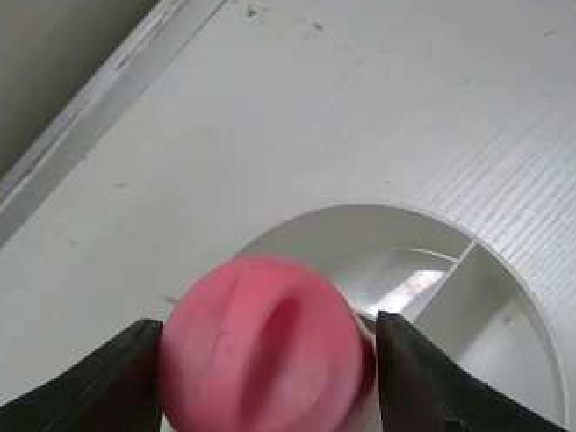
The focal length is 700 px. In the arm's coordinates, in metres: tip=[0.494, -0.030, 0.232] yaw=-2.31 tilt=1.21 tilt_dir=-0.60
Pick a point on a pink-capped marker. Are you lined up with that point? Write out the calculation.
Pink-capped marker: pixel (255, 385)
Where the gripper would land if lowered straight down: (270, 332)
Offset right in the image ≈ 0.002 m
Offset up in the image ≈ -0.012 m
Image right, in the arm's axes = (cos(yaw), sin(yaw)) = (cos(-2.31), sin(-2.31)) = (-0.674, -0.739)
Image up, in the arm's axes = (-sin(yaw), cos(yaw)) = (0.739, -0.674)
Move = offset right × image right + offset up × image up = 0.002 × (-0.674, -0.739) + (-0.012) × (0.739, -0.674) = (-0.010, 0.007) m
Target = tip + move = (0.494, -0.030) + (-0.010, 0.007) = (0.484, -0.023) m
Distance to move = √((-0.010)² + 0.007²) = 0.012 m
Lined up (within 0.02 m)? 0.012 < 0.02, so yes
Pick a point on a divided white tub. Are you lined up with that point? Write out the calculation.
Divided white tub: pixel (524, 343)
Where the gripper would land if lowered straight down: (270, 332)
Offset right in the image ≈ 0.040 m
Offset up in the image ≈ 0.026 m
Image right, in the arm's axes = (cos(yaw), sin(yaw)) = (cos(-2.31), sin(-2.31)) = (-0.674, -0.739)
Image up, in the arm's axes = (-sin(yaw), cos(yaw)) = (0.739, -0.674)
Move = offset right × image right + offset up × image up = 0.040 × (-0.674, -0.739) + 0.026 × (0.739, -0.674) = (-0.008, -0.047) m
Target = tip + move = (0.494, -0.030) + (-0.008, -0.047) = (0.486, -0.077) m
Distance to move = √((-0.008)² + (-0.047)²) = 0.048 m
Lined up (within 0.02 m)? 0.048 ≥ 0.02, so no
